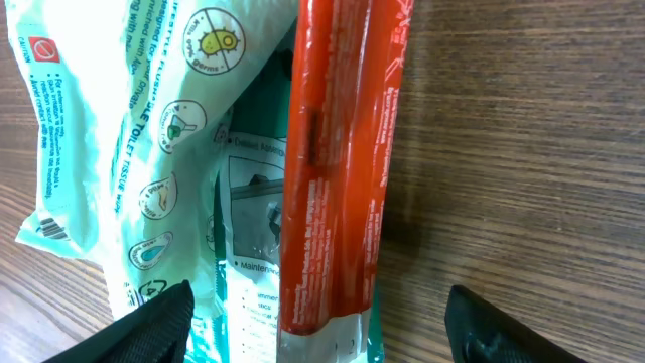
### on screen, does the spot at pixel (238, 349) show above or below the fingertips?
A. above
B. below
B

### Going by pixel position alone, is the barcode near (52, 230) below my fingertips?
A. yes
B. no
B

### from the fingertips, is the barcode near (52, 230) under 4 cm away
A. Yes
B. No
B

